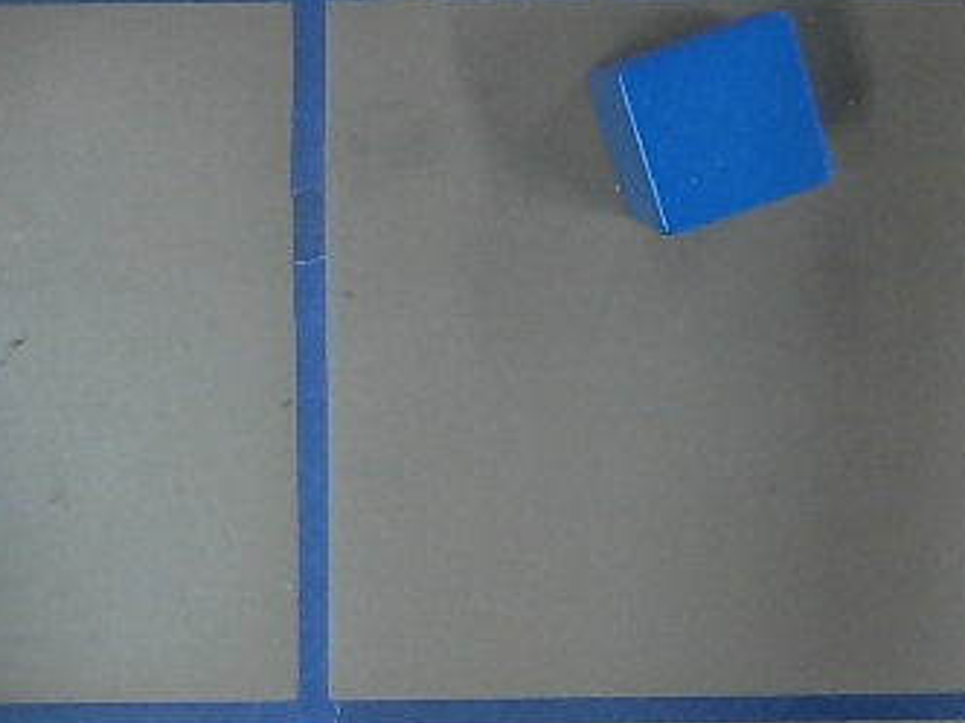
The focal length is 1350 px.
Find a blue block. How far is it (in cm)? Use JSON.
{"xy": [710, 120], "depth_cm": 36.8}
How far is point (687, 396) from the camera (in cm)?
43.6
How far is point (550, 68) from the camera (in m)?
0.412
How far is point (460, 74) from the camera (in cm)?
41.3
